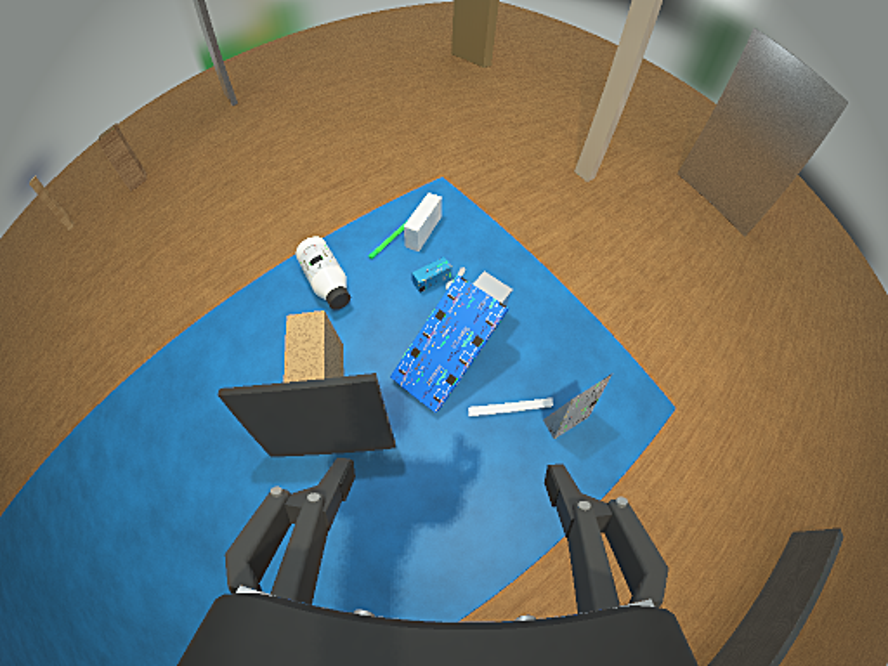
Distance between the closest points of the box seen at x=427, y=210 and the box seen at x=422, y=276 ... 1.7 inches
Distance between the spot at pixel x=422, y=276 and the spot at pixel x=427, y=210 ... 4.0 inches
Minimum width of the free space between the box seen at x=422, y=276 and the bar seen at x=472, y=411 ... 6.6 inches
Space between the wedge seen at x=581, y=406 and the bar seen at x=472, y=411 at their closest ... 0.3 inches
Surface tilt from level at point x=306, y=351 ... 0°
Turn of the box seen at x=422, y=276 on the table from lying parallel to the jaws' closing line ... 35°
